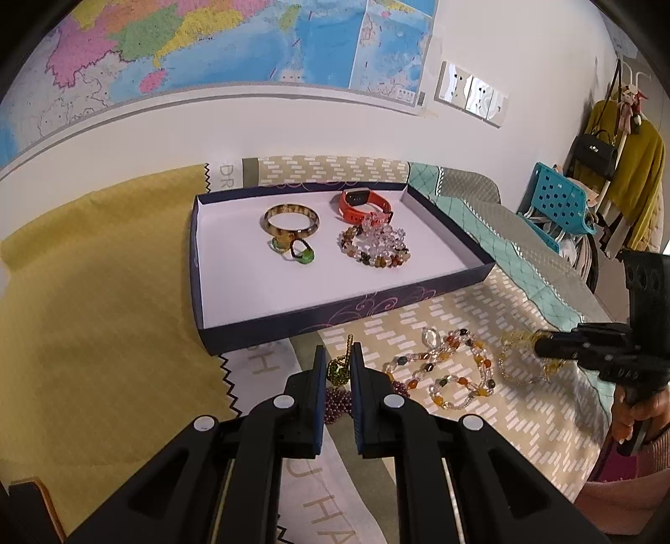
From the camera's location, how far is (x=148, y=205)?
0.855 feet

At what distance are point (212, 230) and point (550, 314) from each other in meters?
0.424

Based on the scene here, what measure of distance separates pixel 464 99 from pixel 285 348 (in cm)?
54.9

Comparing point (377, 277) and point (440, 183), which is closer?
point (377, 277)

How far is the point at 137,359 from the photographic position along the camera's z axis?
140 millimetres

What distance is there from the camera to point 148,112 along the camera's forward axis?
20.1 cm

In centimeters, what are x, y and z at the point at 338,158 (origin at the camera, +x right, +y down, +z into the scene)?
(0.3, -20.3, 36.3)

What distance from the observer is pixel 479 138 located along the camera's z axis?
455 millimetres

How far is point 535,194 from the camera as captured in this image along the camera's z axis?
667 mm

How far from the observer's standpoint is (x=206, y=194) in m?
0.247

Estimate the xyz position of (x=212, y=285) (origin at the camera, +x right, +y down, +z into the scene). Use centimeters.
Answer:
(-10.3, -0.3, 19.7)

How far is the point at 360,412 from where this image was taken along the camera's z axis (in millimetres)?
77

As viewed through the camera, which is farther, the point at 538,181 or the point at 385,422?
the point at 538,181

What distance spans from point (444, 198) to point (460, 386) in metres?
0.358

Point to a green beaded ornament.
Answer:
(338, 370)

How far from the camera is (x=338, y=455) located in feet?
0.421

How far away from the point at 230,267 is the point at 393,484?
0.210 m

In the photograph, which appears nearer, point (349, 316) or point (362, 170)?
point (349, 316)
